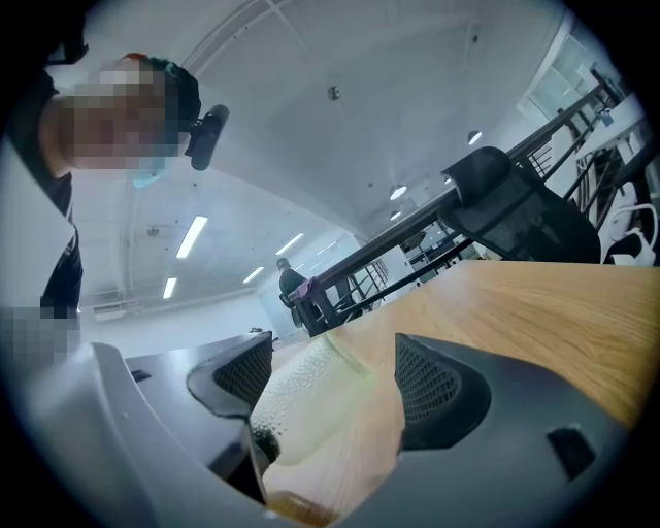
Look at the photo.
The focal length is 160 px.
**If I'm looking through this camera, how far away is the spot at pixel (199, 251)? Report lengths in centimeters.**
Roughly 350.1 centimeters.

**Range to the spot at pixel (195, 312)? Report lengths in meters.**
Roughly 4.298 meters.

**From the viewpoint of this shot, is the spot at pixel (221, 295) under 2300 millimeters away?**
No.

